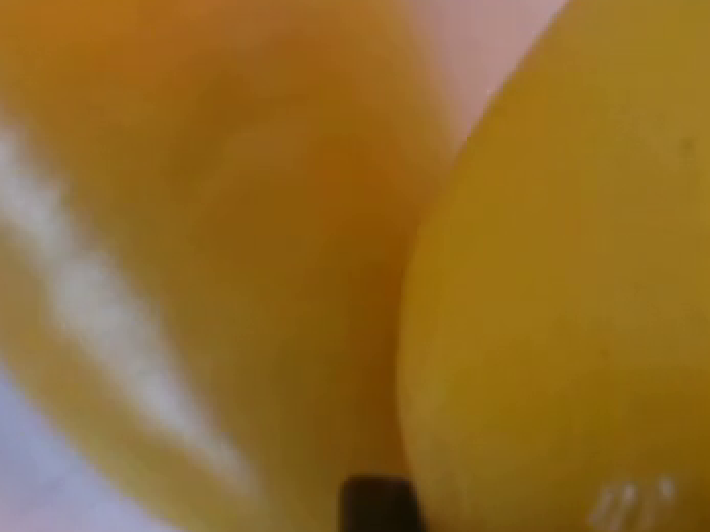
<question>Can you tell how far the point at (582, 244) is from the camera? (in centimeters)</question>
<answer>8.6 cm</answer>
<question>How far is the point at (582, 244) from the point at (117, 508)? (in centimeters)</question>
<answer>13.1 cm</answer>
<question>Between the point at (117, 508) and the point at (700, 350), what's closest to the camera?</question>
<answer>the point at (700, 350)</answer>
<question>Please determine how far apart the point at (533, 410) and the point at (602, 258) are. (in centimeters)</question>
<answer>1.1 cm</answer>
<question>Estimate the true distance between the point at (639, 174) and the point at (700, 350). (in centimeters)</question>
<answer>1.3 cm</answer>
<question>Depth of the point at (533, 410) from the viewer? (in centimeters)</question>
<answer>8.6 cm</answer>
